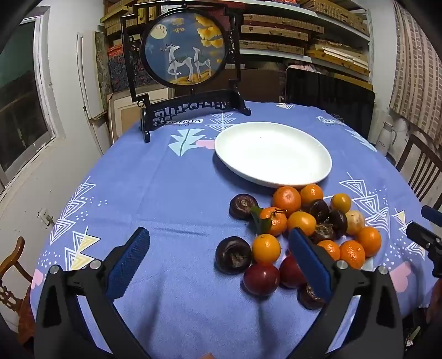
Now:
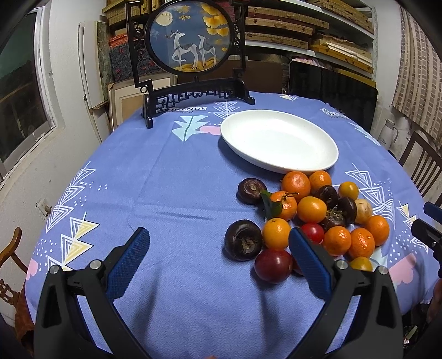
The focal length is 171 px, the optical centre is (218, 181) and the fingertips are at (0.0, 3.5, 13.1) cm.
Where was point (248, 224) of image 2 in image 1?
[237, 240]
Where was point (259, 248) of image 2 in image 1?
[248, 262]
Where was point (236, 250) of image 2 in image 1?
[227, 265]
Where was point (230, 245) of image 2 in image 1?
[220, 260]
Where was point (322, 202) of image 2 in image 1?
[312, 216]
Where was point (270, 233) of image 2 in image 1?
[258, 248]
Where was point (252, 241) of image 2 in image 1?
[241, 256]
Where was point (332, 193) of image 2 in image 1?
[322, 208]
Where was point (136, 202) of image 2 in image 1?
[134, 217]
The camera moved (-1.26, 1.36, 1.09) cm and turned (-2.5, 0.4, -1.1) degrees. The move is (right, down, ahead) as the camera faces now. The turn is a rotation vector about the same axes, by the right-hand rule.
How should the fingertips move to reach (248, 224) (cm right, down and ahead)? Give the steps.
Match in image 1: (237, 240)
Lens distortion: small
With the camera's turn undone = (237, 240) rotated by (2.5, -0.4, 1.1) degrees = (234, 232)
Disparity in x = 234 - 248 = -14 px
Pixels from centre = 234 - 218 = 16 px
Depth = (focal length × move right - pixels from centre × move ahead) / disparity = (171 × (-1.26) - 16 × 1.09) / (-14) = (-215.46 - 17.44) / (-14) = -232.9 / (-14) = 16.6 cm
Right of the camera = (x - centre x) × depth / focal length = (248 - 218) × 16.6 / 171 = 2.9 cm
Down from the camera = (y - centre y) × depth / focal length = (224 - 181) × 16.6 / 171 = 4.2 cm
Offset = (right, down, depth) - fingertips = (2.9, 4.2, 16.6) - (0.0, 3.5, 13.1) = (2.9, 0.7, 3.5) cm
Between the fingers? no
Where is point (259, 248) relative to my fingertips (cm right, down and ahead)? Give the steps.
Match in image 1: (248, 262)
Lens distortion: small
With the camera's turn undone = (248, 262) rotated by (2.5, -0.4, 1.1) degrees = (245, 253)
Disparity in x = 245 - 259 = -14 px
Pixels from centre = 245 - 218 = 27 px
Depth = (focal length × move right - pixels from centre × move ahead) / disparity = (171 × (-1.26) - 27 × 1.09) / (-14) = (-215.46 - 29.43) / (-14) = -244.89 / (-14) = 17.5 cm
Right of the camera ≈ 4.5 cm
Down from the camera ≈ 7.3 cm
Offset = (right, down, depth) - fingertips = (4.5, 7.3, 17.5) - (0.0, 3.5, 13.1) = (4.5, 3.8, 4.4) cm
Between the fingers? no
